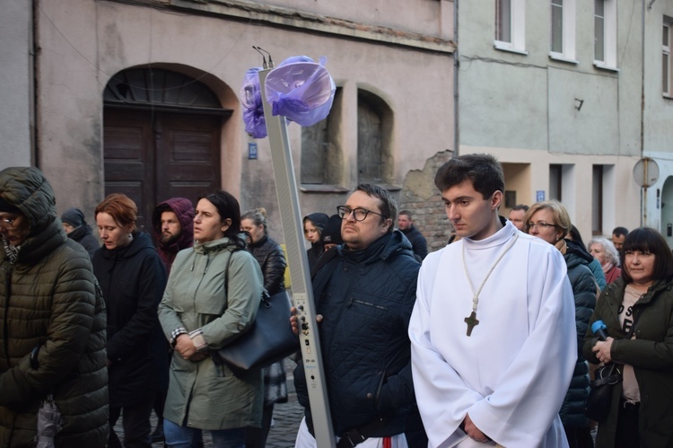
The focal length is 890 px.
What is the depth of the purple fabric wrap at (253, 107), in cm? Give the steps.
Edges: (251, 68), (256, 139)
True size ≈ 34.9 cm
Apparent size = sqrt((256 - 251)^2 + (139 - 68)^2) = 71 px
Distance from the camera = focal length * true size / apparent size = 890 * 34.9 / 71 = 437.5 cm
